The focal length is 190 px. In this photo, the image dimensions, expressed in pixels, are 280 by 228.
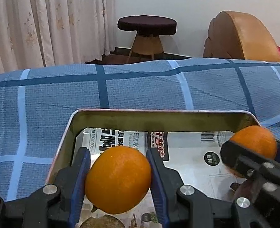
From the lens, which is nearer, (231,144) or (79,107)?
(231,144)

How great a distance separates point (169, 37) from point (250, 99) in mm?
2289

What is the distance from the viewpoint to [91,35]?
1877 millimetres

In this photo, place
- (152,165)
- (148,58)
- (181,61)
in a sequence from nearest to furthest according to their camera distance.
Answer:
1. (152,165)
2. (181,61)
3. (148,58)

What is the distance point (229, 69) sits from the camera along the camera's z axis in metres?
0.27

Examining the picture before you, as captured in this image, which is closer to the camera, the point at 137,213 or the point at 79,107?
the point at 137,213

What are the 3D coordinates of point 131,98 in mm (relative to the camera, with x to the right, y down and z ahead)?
(-11, -18, 233)

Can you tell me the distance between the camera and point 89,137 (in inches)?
8.00

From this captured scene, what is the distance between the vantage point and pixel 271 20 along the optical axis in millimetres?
1810

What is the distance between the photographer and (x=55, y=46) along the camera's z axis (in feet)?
4.44

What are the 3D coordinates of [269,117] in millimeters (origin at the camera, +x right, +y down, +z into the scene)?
(204, 8, 251)

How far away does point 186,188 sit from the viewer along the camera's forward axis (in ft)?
0.27

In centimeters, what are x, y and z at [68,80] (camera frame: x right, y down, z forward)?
(-8.9, -4.1, 22.6)

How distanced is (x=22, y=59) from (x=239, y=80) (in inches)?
51.25

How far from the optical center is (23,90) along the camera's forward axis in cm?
21.0

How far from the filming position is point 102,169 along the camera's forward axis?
0.306 feet

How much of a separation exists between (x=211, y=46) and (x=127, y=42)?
1.16 m

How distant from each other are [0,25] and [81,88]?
3.525 feet

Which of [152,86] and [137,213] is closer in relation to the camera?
[137,213]

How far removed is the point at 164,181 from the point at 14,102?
0.687ft

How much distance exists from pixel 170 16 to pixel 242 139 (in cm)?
238.6

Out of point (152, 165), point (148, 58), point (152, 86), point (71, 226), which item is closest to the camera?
point (71, 226)

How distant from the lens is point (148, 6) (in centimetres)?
213.5
